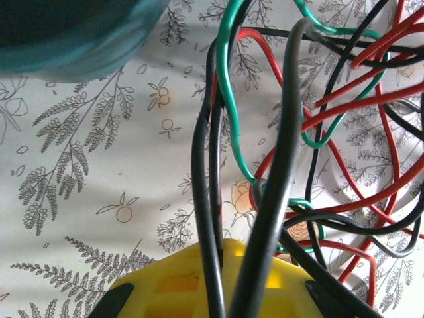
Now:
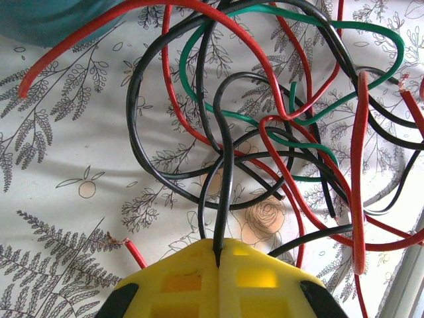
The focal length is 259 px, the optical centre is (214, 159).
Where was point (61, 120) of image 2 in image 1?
[94, 150]
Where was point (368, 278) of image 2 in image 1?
[411, 289]
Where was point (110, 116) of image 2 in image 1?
[140, 142]
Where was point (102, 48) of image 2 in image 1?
[126, 72]
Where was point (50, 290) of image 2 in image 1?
hidden
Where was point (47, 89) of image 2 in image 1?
[79, 120]
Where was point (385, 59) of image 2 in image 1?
out of view
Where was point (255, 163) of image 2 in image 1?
hidden
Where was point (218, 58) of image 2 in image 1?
[247, 69]
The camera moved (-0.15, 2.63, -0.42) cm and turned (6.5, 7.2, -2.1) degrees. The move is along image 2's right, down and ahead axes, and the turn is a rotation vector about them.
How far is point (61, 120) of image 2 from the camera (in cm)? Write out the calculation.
Match in image 1: (94, 150)
Lens distortion: small
Without the rotation = (94, 150) rotated by (-6.5, -7.2, 2.1) degrees = (51, 175)
Parallax in y = 175 − 120 = 55 px
Pixels from centre = 175 − 159 = 16 px
Depth = (focal length × move down − pixels from centre × move ahead) / parallax = (259 × 2.63 − 16 × (-0.42)) / 55 = (681.17 − (-6.72)) / 55 = 687.89 / 55 = 12.5 cm
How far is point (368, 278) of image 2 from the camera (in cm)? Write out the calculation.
Match in image 1: (411, 289)
Lens distortion: small
Without the rotation = (411, 289) rotated by (-6.5, -7.2, 2.1) degrees = (369, 322)
Parallax in y = 322 − 278 = 44 px
Pixels from centre = 322 − 159 = 163 px
Depth = (focal length × move down − pixels from centre × move ahead) / parallax = (259 × 2.63 − 163 × (-0.42)) / 44 = (681.17 − (-68.46)) / 44 = 749.63 / 44 = 17.0 cm
